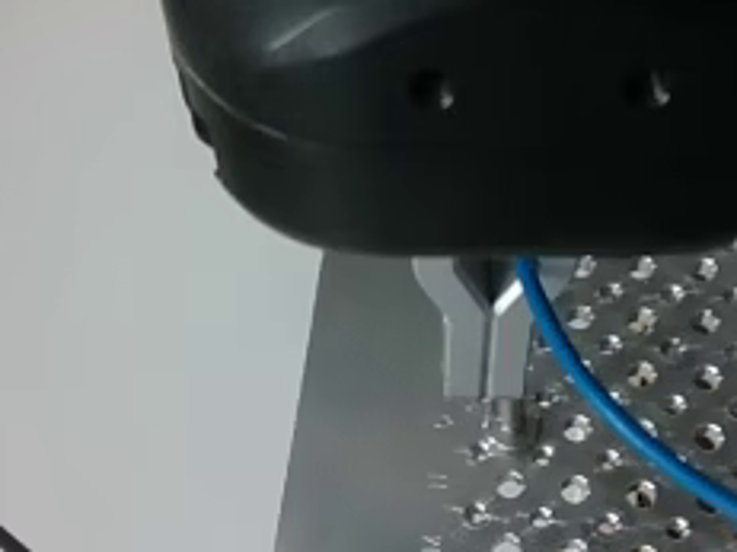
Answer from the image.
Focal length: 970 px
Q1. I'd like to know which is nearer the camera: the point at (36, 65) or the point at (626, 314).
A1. The point at (626, 314)

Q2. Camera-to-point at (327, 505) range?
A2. About 30.5 centimetres

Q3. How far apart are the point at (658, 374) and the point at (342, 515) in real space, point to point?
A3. About 11.1 centimetres

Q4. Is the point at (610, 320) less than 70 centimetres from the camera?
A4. Yes

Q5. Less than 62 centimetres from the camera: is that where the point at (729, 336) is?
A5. Yes

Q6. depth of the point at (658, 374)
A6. About 30.8 centimetres

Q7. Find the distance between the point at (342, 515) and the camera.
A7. About 30.2 centimetres

